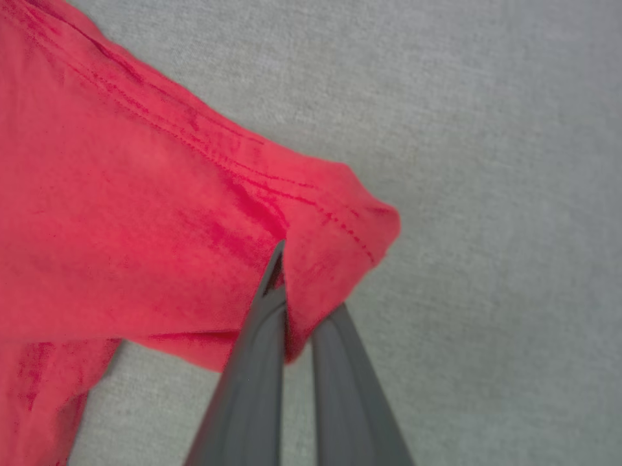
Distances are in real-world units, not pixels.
Between the point at column 127, row 66 and the point at column 134, row 365, how far is it?
A straight line from the point at column 134, row 365 to the point at column 127, row 66 would be 144 millimeters long.
Could you figure out which of the point at column 134, row 365 and the point at column 395, row 20 is farther away?
Measured from the camera, the farther of the point at column 134, row 365 and the point at column 395, row 20 is the point at column 395, row 20.
depth from camera for the point at column 99, row 155
In camera coordinates, the point at column 99, row 155 has a depth of 143 millimeters.
